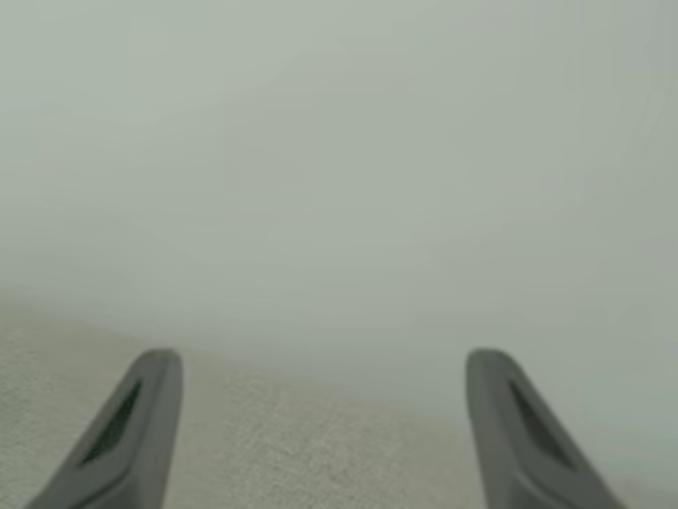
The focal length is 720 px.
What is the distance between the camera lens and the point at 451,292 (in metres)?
0.506

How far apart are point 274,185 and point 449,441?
261 mm

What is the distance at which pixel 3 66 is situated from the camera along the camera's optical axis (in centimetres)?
61.4

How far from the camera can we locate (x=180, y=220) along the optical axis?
583 millimetres

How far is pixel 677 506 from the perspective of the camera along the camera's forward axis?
0.309 meters

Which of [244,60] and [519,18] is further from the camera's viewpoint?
[244,60]

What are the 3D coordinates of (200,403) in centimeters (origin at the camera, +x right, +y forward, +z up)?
(-7.0, 34.9, -7.4)

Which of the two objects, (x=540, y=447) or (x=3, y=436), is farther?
(x=3, y=436)

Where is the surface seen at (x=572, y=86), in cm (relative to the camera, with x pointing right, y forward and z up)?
(13.7, 43.9, 9.9)

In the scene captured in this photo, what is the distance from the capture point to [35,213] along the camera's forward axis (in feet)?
2.125

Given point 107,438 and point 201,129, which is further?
point 201,129

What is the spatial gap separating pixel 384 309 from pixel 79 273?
0.296 m

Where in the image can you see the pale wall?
[406, 31]

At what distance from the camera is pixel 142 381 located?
0.317ft

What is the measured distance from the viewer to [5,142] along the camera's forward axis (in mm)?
638

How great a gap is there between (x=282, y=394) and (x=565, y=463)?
0.295m

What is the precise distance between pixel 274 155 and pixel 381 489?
30.0cm

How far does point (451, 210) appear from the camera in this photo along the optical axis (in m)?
0.490
